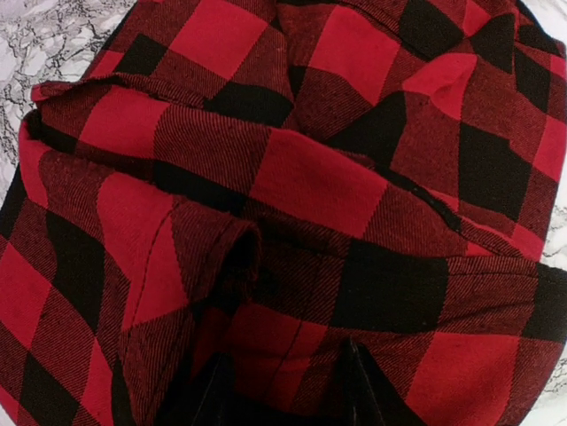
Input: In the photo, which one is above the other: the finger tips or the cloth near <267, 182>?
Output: The cloth near <267, 182>.
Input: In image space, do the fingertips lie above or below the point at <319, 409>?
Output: Above.
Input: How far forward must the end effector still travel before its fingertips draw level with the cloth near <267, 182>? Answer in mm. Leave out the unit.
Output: 28
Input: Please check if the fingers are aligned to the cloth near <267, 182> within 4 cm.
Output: Nope.
